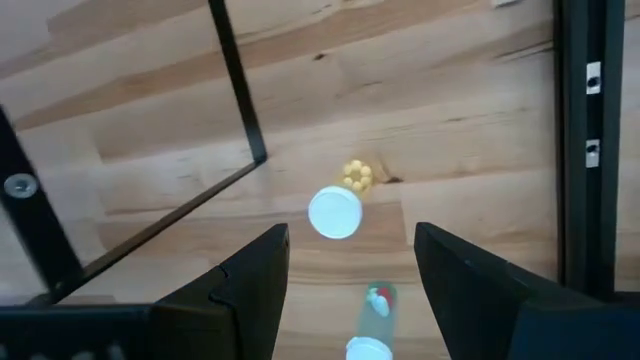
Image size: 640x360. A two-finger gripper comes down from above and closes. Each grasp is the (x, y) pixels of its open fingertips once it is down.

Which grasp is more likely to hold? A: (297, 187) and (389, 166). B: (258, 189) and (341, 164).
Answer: A

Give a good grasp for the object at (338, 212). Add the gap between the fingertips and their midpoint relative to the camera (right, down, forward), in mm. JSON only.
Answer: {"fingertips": [[310, 171], [382, 213]], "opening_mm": 48, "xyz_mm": [11, 7, 189]}

